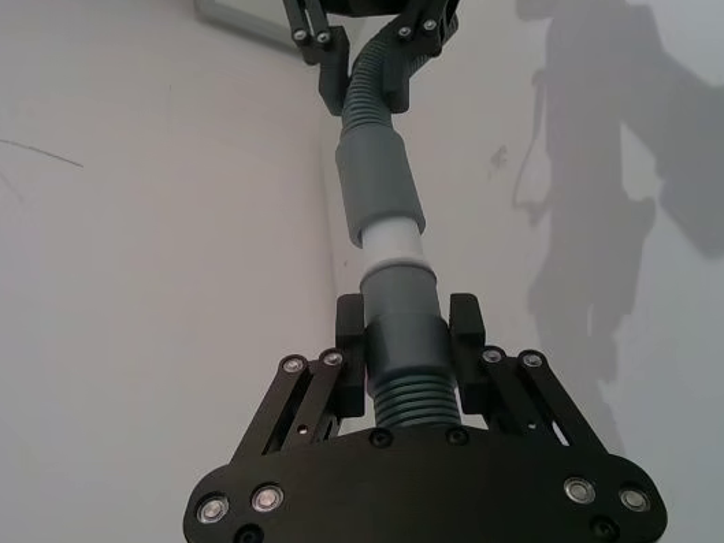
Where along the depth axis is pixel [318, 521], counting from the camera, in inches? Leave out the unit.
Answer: 3.7
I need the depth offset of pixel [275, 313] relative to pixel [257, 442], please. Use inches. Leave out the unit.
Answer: 20.1
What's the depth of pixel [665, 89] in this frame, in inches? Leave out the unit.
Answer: 11.3
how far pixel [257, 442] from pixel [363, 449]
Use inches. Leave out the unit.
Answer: 1.1
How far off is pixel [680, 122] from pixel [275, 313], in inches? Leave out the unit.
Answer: 18.5
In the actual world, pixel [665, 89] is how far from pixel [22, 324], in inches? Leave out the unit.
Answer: 20.8
